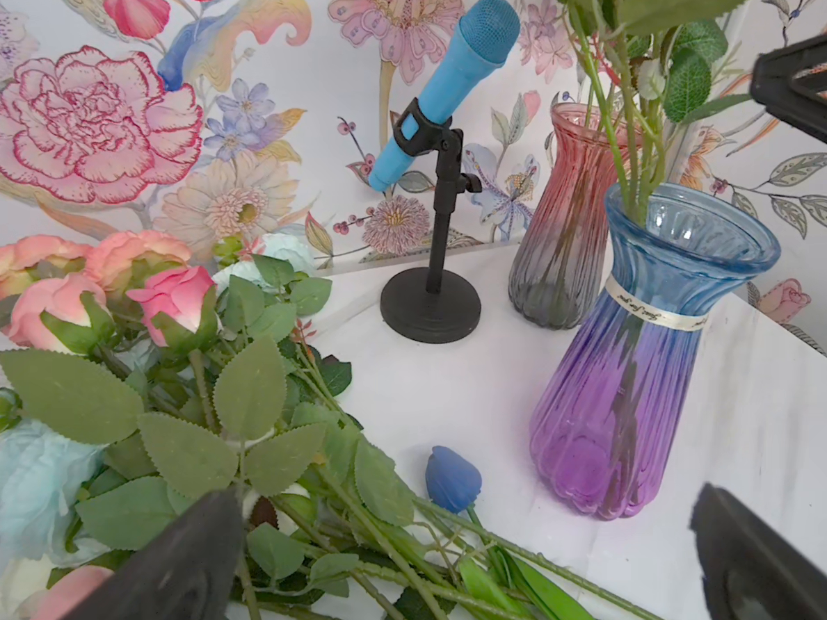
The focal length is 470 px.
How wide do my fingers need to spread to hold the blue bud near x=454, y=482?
3.9 centimetres.
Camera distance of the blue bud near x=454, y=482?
32.2 centimetres.
